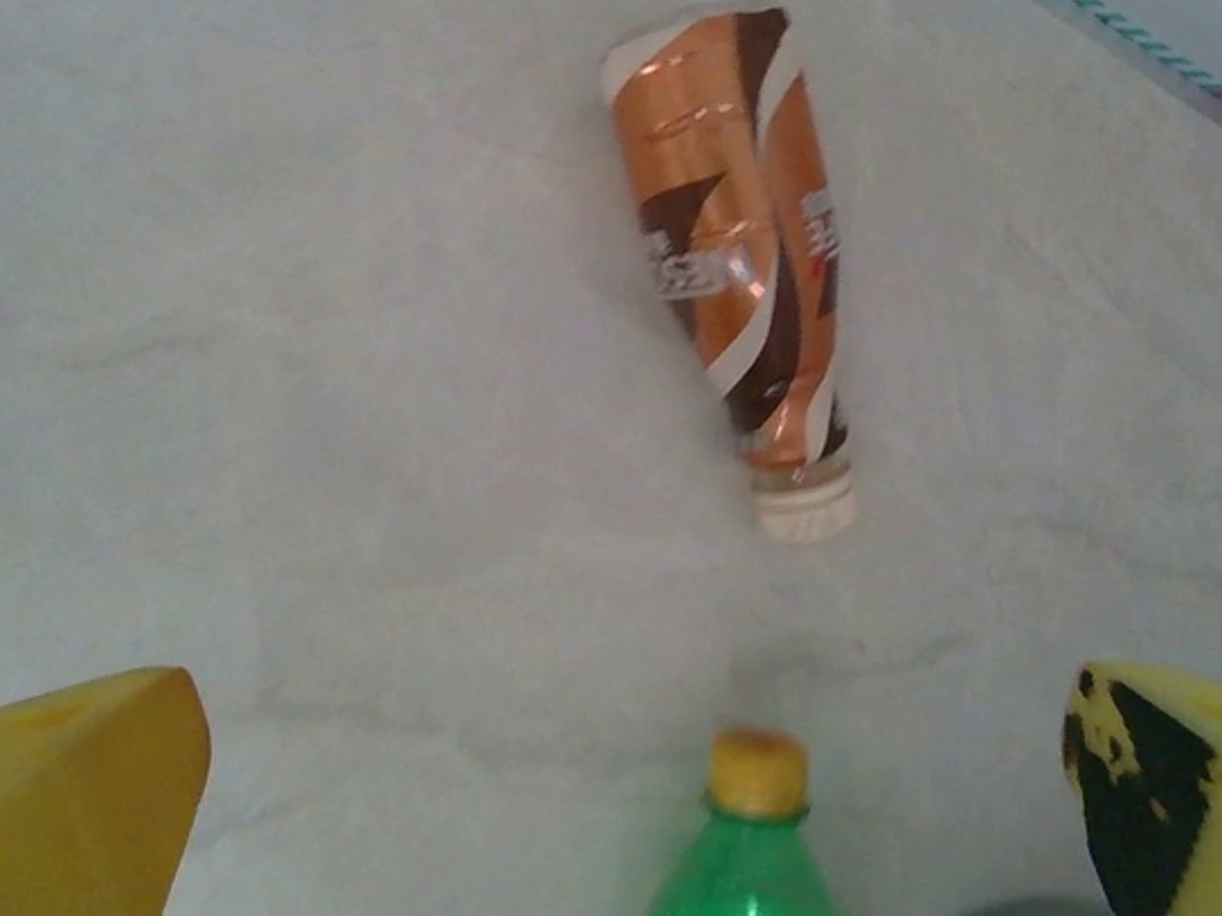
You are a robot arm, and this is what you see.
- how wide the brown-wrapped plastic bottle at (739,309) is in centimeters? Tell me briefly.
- Best guess: 5.3 centimetres.
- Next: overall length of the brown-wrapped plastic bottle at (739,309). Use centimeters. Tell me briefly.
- Maybe 16.1 centimetres.
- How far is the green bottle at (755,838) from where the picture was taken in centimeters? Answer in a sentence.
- It's roughly 26.0 centimetres from the lens.
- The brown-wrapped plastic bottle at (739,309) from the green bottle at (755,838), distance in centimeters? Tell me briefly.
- Roughly 15.6 centimetres in a straight line.
